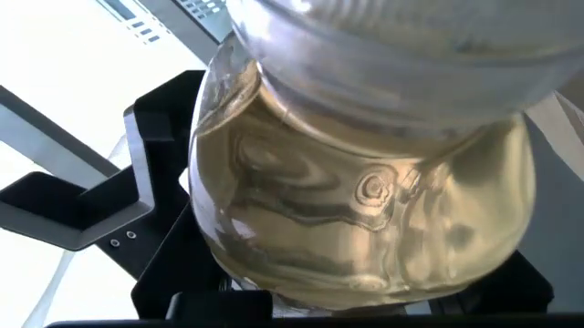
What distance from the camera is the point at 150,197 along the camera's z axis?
237 mm

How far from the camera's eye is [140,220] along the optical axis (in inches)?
9.71

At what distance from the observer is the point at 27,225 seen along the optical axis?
0.793 ft

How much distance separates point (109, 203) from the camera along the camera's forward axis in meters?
0.27

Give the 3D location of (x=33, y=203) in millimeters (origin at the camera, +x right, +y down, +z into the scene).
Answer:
(-219, 36, 252)

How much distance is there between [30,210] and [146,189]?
10.9 centimetres

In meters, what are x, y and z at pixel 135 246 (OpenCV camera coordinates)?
(-0.136, 0.075, 0.260)

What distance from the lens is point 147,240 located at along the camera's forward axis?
257 mm

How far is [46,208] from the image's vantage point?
256 mm

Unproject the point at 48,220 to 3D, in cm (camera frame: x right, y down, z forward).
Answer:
(-20.6, 5.0, 25.2)

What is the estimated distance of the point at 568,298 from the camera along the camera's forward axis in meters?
0.96

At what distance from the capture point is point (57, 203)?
26.2cm

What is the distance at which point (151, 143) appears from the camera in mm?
223
